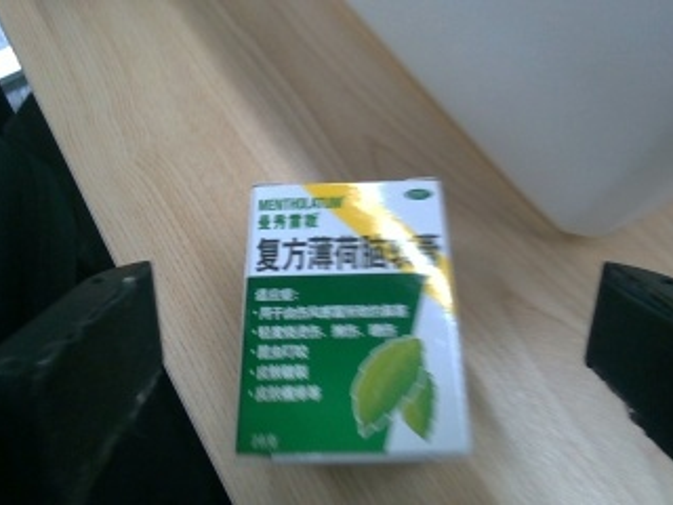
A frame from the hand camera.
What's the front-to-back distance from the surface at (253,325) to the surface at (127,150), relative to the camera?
about 7.6 centimetres
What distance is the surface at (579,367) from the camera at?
about 13.8 centimetres
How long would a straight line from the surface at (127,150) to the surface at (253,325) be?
about 11.3 centimetres
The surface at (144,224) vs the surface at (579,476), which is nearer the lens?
the surface at (579,476)
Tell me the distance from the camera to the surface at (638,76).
about 9.8 centimetres
